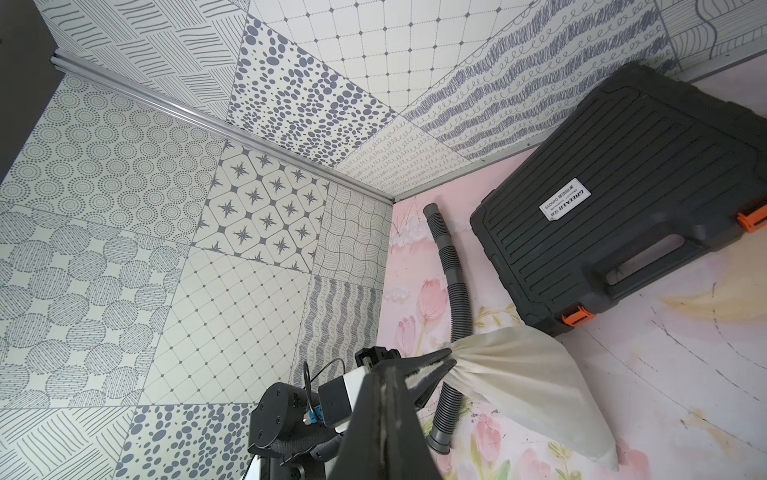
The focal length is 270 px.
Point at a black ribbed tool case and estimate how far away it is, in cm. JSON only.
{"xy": [648, 171], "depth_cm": 37.5}
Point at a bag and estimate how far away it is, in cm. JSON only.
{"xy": [515, 371], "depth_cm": 33.9}
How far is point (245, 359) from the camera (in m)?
0.746
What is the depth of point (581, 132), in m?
0.462
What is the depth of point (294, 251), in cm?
86.4
